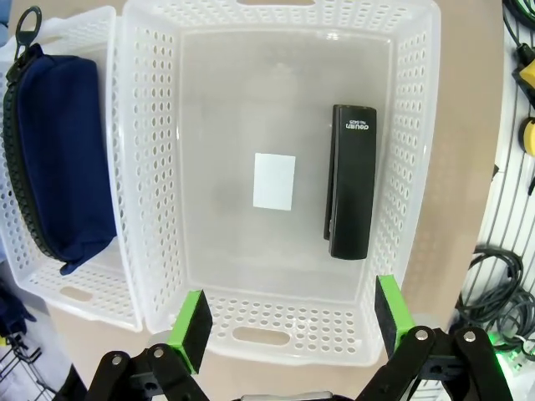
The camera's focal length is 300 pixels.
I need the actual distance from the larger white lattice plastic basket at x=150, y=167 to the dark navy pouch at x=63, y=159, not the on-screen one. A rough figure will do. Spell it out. Nine centimetres
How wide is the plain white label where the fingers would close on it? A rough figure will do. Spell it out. Three centimetres
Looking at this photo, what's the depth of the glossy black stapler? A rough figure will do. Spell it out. Twenty-two centimetres
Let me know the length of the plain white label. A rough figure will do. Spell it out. Five centimetres
